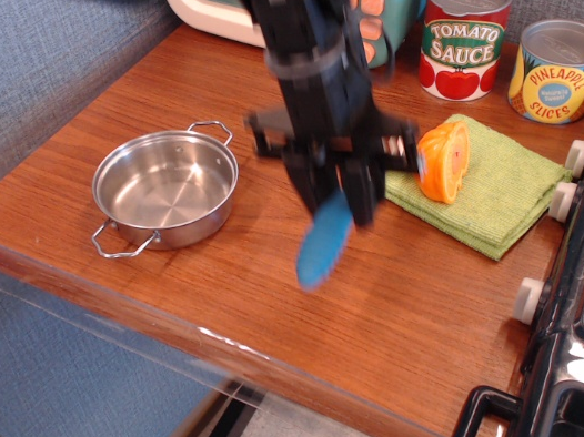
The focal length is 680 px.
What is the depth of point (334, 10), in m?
0.299
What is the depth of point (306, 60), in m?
0.315
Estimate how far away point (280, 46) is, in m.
0.313
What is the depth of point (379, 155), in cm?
35.6
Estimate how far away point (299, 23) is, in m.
0.301
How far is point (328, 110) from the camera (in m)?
0.332
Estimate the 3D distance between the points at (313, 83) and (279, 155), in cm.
7.1
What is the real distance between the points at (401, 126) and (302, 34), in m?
0.071
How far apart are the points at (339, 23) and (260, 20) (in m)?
0.036
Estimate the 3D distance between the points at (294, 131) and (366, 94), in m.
0.044
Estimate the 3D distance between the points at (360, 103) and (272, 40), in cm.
6.6
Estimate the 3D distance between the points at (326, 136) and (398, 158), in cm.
3.9
